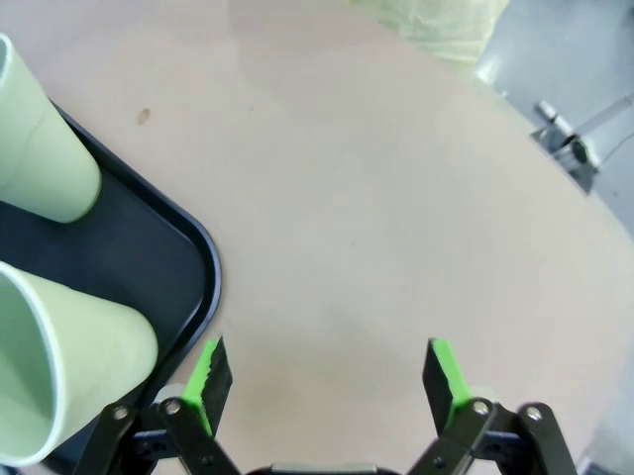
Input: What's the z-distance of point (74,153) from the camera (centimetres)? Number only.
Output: 21.4
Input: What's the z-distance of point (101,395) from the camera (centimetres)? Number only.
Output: 13.8
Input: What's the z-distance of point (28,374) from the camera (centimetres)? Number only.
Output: 14.1
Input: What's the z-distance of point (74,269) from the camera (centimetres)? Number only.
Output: 24.9
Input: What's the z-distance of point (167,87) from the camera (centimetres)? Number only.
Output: 28.9
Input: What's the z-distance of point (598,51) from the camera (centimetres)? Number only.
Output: 181.4
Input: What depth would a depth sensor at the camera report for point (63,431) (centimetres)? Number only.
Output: 9.9
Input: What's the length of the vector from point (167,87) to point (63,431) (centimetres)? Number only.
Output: 29.2
